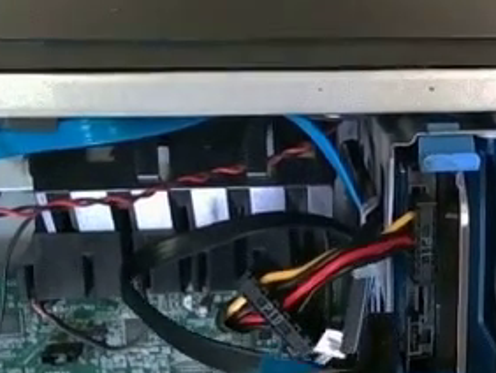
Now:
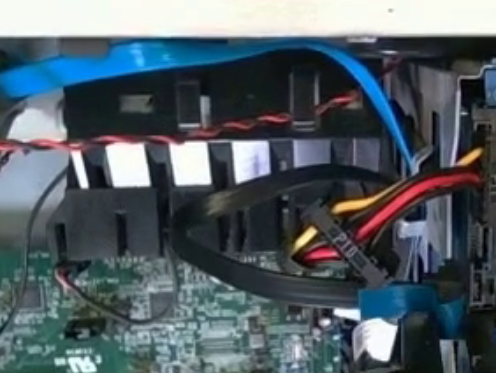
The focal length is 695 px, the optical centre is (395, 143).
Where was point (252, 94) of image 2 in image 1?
[208, 145]
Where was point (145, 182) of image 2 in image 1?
[109, 226]
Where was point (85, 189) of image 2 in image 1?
[52, 233]
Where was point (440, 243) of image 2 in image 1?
[386, 290]
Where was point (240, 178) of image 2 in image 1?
[199, 222]
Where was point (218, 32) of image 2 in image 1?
[158, 111]
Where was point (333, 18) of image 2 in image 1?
[266, 97]
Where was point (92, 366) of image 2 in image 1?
out of view
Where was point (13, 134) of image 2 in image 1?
out of view
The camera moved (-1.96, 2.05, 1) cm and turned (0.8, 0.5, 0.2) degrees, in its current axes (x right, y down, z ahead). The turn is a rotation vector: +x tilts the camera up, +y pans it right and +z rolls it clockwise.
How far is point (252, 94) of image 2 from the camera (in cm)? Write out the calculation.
Same point in image 1: (208, 145)
Lens distortion: small
With the camera's turn undone = (208, 145) rotated by (-0.8, -0.5, -0.2) degrees = (201, 155)
Parallax in y = 155 - 94 = 61 px
Pixels from centre = 155 - 143 = 12 px
Depth = (focal length * move down - pixels from centre * move ahead) / parallax = (695 * 2.05 - 12 * 1) / 61 = (1424.75 - 12) / 61 = 1412.75 / 61 = 23.2 cm
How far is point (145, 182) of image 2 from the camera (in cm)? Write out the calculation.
Same point in image 1: (109, 226)
Lens distortion: small
With the camera's turn undone = (109, 226) rotated by (-0.8, -0.5, -0.2) degrees = (102, 237)
Parallax in y = 237 - 182 = 55 px
Pixels from centre = 237 - 143 = 94 px
Depth = (focal length * move down - pixels from centre * move ahead) / parallax = (695 * 2.05 - 94 * 1) / 55 = (1424.75 - 94) / 55 = 1330.75 / 55 = 24.2 cm
